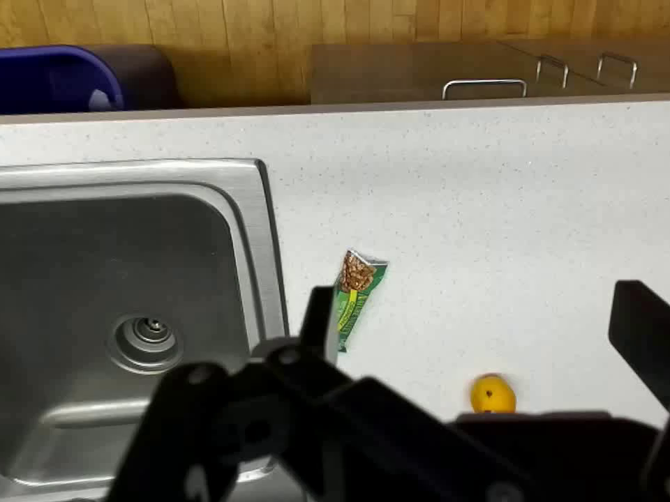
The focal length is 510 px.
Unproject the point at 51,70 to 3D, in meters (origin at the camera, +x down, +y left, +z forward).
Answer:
(-0.334, 0.519, 0.983)

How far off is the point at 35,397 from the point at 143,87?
1.945 feet

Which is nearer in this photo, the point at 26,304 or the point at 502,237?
the point at 502,237

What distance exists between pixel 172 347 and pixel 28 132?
0.411 m

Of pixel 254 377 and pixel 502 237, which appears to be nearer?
pixel 254 377

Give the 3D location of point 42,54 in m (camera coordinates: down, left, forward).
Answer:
(-0.301, 0.443, 0.815)

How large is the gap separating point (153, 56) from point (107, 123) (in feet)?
2.635

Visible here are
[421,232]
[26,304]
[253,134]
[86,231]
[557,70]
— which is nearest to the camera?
[253,134]

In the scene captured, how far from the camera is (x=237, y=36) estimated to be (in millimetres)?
1273

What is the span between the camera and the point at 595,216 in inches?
22.25

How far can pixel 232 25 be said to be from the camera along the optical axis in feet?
4.135

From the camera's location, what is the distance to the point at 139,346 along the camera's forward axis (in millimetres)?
822

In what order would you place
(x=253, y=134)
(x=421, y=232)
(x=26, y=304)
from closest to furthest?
(x=253, y=134)
(x=421, y=232)
(x=26, y=304)

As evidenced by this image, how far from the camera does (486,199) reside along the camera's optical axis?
55.0cm

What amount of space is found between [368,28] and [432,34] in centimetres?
16.2

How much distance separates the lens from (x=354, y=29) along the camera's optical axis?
1.264 metres

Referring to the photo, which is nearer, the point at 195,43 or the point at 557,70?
the point at 557,70

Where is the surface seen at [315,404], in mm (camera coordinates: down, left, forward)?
(29, 4, 97)

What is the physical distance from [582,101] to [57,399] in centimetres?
83.4

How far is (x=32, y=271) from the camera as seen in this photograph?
720 mm

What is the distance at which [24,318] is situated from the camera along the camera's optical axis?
75.5cm

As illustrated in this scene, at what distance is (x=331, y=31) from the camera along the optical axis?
1268mm

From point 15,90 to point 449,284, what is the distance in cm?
85.5
